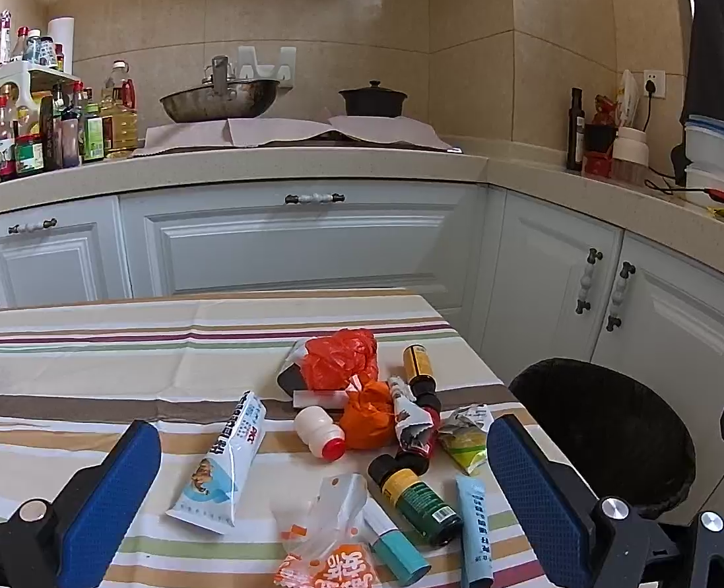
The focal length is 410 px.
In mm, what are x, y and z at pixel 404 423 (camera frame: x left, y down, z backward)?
(-28, 82, -250)

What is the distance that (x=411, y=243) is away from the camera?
90.8 centimetres

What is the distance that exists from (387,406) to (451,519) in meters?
0.101

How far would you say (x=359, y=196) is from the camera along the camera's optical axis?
32.56 inches

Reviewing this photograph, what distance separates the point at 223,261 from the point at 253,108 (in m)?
0.404

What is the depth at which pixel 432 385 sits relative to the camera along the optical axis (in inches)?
12.55

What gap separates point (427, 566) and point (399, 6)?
154.2 centimetres

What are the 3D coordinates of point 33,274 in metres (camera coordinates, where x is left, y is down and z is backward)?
(0.684, -0.051, -0.645)

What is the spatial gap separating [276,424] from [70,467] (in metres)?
0.163

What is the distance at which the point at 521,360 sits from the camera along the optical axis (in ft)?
2.788

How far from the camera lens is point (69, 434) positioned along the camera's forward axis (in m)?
0.242

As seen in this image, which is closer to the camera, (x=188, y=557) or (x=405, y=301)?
(x=188, y=557)

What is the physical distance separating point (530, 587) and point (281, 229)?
0.749 m

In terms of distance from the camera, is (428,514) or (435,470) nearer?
(428,514)

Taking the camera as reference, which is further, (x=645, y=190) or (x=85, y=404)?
(x=645, y=190)

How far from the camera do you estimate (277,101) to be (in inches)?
47.09

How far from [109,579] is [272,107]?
4.296 feet

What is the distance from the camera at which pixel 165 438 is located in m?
0.261

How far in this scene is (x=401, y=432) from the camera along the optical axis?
0.244 metres

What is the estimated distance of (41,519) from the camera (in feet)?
0.172

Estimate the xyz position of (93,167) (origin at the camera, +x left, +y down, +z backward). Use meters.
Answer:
(0.501, -0.249, -0.618)

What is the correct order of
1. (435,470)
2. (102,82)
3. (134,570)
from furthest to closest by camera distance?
(102,82), (435,470), (134,570)

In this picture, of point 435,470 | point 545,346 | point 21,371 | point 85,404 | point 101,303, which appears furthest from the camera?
point 545,346
